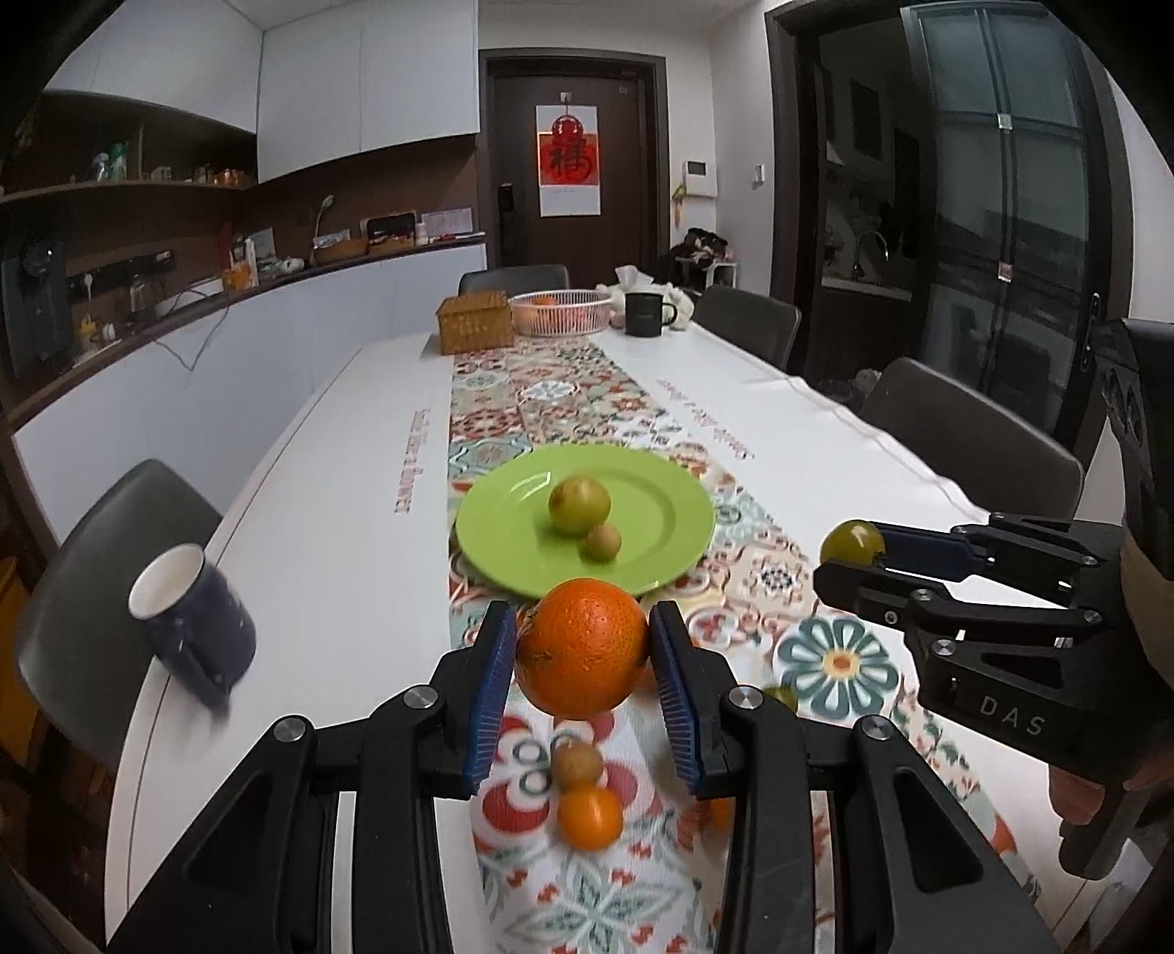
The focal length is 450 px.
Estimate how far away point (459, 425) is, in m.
0.586
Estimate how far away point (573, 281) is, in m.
2.305
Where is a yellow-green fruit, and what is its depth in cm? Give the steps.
Position in the image: (580, 501)
Opposite edges: (551, 521), (604, 487)
Apparent size = √((604 − 551)² + (521 − 487)²) = 63 px
Actual size ≈ 5.0 cm
Distance = focal length × actual size / apparent size = 450 × 5.0 / 63 = 35.7 cm
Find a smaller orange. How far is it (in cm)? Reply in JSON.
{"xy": [588, 813], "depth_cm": 17.1}
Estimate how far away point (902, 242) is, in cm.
215.6
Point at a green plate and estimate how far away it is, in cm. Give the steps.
Position in the image: (662, 511)
Opposite edges: (455, 524), (713, 516)
Apparent size = √((713 − 455)² + (524 − 516)²) = 258 px
Actual size ≈ 21.5 cm
Distance = focal length × actual size / apparent size = 450 × 21.5 / 258 = 37.5 cm
